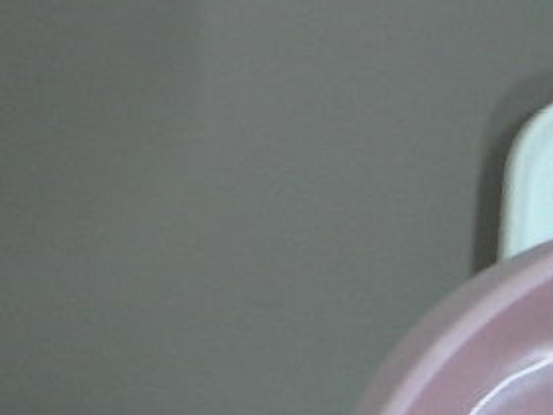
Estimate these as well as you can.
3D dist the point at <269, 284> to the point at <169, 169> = 60 mm.
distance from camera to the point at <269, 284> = 354 mm.
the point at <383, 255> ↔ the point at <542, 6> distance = 125 mm.
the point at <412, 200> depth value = 370 mm.
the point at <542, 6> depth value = 382 mm.
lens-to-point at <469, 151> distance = 377 mm.
